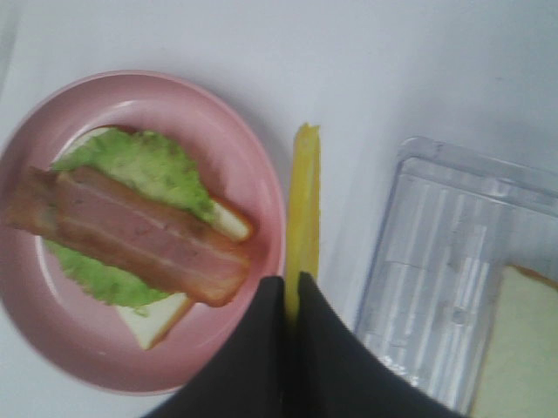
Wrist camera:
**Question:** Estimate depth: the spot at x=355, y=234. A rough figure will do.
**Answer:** roughly 29 cm

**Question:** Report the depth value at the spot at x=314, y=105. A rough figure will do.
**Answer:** roughly 30 cm

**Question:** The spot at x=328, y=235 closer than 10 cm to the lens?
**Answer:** no

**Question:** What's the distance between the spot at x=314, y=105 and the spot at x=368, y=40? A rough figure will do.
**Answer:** roughly 6 cm

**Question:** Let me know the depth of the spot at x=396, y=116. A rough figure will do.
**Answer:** roughly 29 cm

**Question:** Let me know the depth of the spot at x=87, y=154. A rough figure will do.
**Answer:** roughly 29 cm

